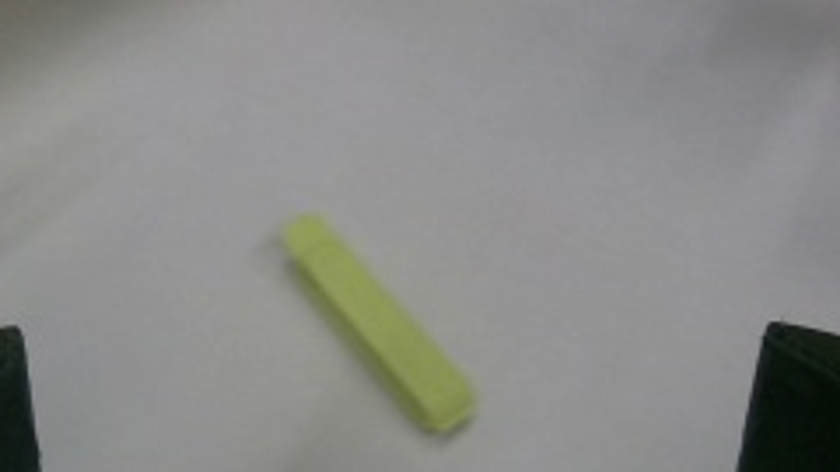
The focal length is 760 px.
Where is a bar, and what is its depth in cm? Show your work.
Location: (376, 323)
Opposite edges: (294, 222), (461, 424)
Span in the image = √((461 − 294)² + (424 − 222)²) = 262 px
True span ≈ 6.8 cm
Depth = focal length × true span ÷ span in the image = 760 × 6.8 ÷ 262 = 19.7 cm
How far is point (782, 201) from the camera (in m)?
0.24
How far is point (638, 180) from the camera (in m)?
0.24
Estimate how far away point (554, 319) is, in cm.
20.5
